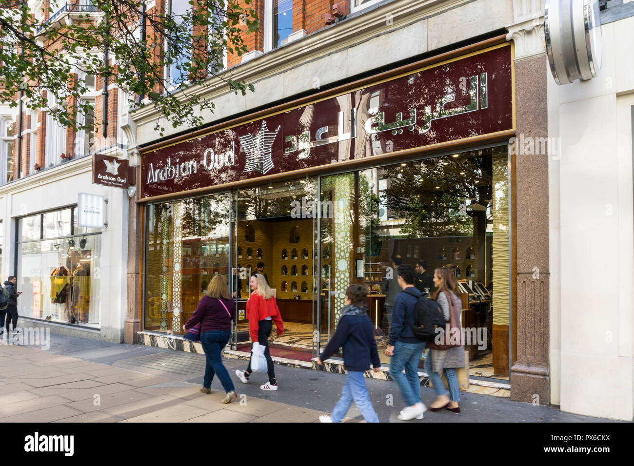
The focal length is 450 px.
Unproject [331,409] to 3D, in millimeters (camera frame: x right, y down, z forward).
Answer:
(185, 2270, 5762)

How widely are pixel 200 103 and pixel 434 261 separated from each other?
6.35m

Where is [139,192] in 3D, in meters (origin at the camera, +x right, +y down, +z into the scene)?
(-4.82, -1.10, 12.14)

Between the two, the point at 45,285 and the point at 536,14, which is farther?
the point at 45,285

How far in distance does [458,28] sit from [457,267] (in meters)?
4.71

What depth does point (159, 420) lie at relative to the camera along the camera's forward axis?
533 cm

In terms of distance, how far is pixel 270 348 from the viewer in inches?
386

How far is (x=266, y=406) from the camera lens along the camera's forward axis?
233 inches

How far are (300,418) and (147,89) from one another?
241 inches

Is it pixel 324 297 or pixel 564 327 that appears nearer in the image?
pixel 564 327

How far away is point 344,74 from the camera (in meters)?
7.93

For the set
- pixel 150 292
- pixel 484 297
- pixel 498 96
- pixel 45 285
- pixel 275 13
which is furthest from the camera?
pixel 45 285

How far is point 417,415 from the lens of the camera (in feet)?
17.1

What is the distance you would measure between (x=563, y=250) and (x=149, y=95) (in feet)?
23.6

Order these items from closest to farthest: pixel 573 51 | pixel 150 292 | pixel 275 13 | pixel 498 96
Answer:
pixel 573 51 → pixel 498 96 → pixel 275 13 → pixel 150 292

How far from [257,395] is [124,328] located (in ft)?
22.8

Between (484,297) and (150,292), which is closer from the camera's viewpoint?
(484,297)

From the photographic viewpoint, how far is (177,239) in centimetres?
1155

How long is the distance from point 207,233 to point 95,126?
579 cm

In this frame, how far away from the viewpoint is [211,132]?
10250 mm

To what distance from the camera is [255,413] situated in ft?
18.4

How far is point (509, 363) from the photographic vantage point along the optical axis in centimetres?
625
